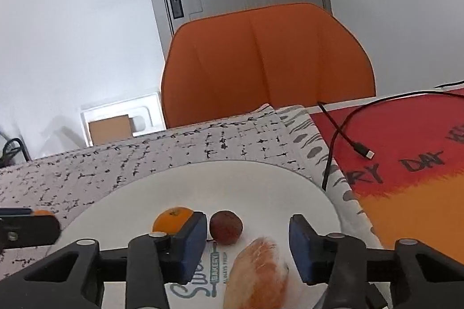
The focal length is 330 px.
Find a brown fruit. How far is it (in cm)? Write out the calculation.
Position in the image: (225, 226)
Edges: (226, 210), (226, 246)
Span in pixels = 246 - 210 = 36 px
Real span: about 2.6 cm
Distance = focal length * real span / span in pixels = 330 * 2.6 / 36 = 23.8 cm
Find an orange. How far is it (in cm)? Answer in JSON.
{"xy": [171, 220], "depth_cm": 22.5}
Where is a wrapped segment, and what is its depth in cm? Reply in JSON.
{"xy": [259, 276], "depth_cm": 17.9}
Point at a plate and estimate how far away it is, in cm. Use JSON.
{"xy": [236, 185], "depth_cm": 27.2}
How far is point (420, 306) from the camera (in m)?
0.054
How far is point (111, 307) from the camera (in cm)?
17.5
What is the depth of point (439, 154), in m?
0.312
